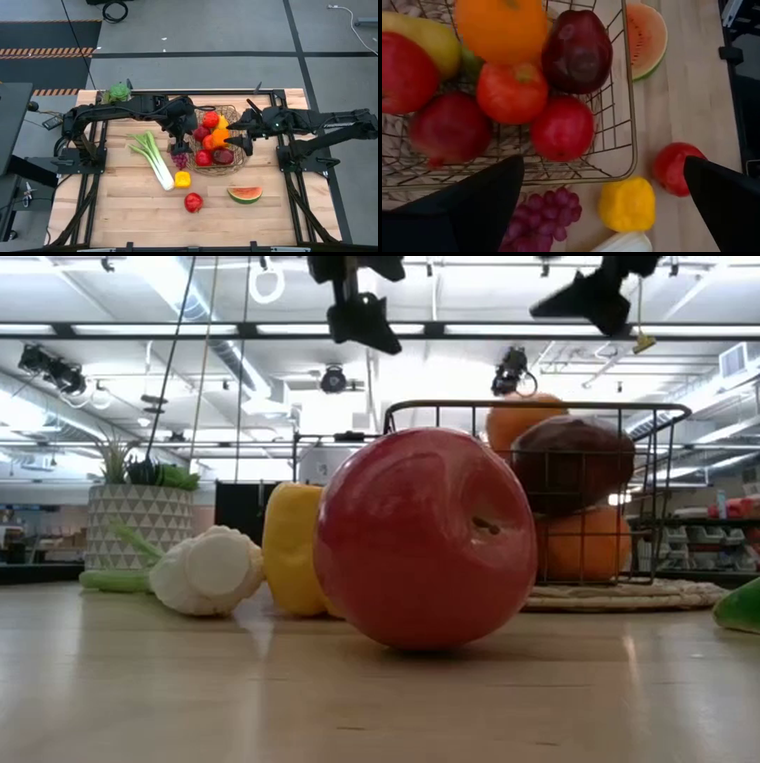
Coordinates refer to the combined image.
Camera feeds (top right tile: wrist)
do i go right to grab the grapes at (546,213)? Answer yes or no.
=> no
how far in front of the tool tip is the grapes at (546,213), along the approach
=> Estimated 4.6 inches.
